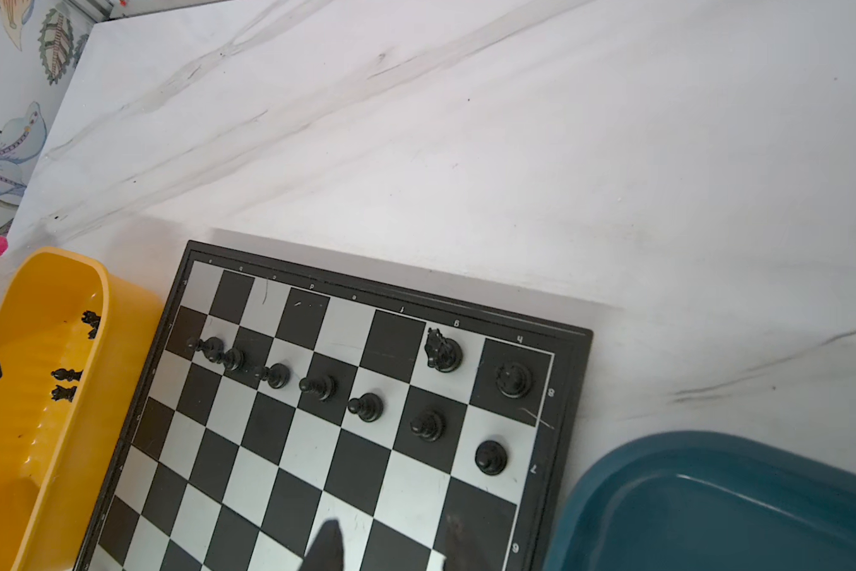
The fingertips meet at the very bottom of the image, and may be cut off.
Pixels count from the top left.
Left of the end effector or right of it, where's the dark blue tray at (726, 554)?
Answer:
right
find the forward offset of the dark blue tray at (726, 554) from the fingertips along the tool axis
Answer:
53 millimeters
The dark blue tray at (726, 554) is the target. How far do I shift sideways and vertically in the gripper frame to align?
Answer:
146 millimeters right; 84 millimeters down
